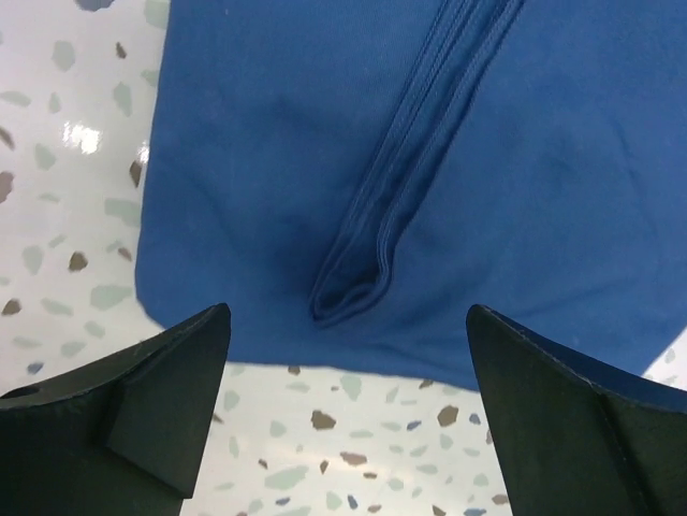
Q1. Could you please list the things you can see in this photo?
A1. There is a piece of blue fabric with a stitched strip, a pale speckled surface, and two dark gripper fingers.

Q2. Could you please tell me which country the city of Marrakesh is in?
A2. Morocco

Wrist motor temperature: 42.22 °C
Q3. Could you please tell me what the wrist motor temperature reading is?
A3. 42.22 °C

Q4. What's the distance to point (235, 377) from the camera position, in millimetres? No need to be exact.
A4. 261

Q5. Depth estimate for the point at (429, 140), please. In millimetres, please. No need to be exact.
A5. 156

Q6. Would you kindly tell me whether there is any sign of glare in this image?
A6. Yes, a small bright reflection at the upper left.

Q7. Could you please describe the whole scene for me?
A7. A blue cloth item with a stitched strip down part of it is spread over a glossy white surface with scattered grey-green and brown specks. Two dark gripper fingers reach in from the lower corners of the view.

